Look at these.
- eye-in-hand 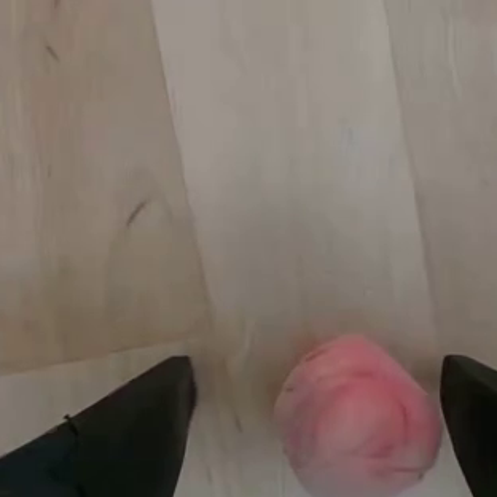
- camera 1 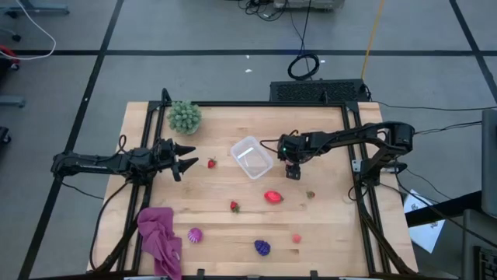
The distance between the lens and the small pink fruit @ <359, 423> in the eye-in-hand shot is 9.0 centimeters.
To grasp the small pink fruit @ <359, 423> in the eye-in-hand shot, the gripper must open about 3.0 centimeters.
